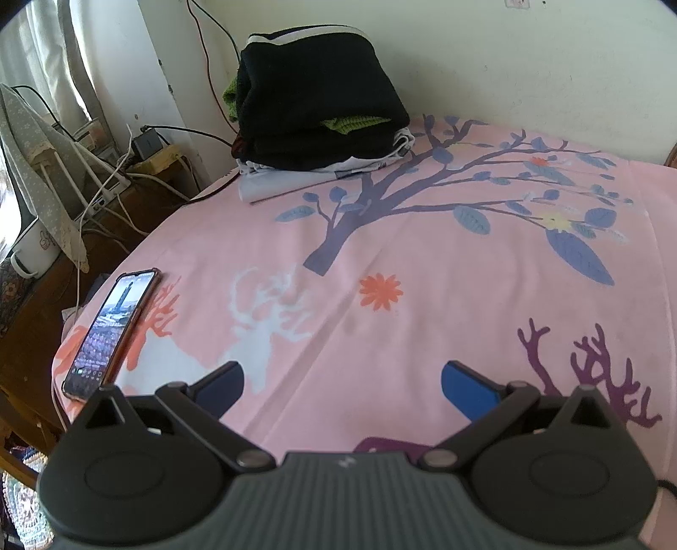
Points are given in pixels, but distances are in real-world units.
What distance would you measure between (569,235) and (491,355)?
0.464 ft

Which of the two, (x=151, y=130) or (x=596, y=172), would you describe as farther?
(x=151, y=130)

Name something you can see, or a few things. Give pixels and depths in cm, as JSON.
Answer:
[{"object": "pink bedsheet", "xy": [444, 296], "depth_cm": 20.1}, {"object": "phone", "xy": [112, 332], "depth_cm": 24.4}]

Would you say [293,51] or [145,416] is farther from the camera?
[293,51]

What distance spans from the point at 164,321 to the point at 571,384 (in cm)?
31.0

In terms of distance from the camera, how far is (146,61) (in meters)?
0.460

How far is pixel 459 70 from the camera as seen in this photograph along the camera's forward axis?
1.190 ft

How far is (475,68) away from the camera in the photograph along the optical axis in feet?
1.139

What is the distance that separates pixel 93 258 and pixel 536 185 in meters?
0.700

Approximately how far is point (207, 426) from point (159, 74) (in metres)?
0.751

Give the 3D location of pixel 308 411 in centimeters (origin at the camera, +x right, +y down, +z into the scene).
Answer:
(-2.1, 6.7, 16.7)

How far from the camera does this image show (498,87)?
351 mm

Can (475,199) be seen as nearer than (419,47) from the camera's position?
Yes

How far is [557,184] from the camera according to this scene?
26.9 cm

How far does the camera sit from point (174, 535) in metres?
0.035

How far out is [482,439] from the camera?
0.217 feet

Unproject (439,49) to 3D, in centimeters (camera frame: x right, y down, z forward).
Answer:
(13.7, -35.9, 35.1)

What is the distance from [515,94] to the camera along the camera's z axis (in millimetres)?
344
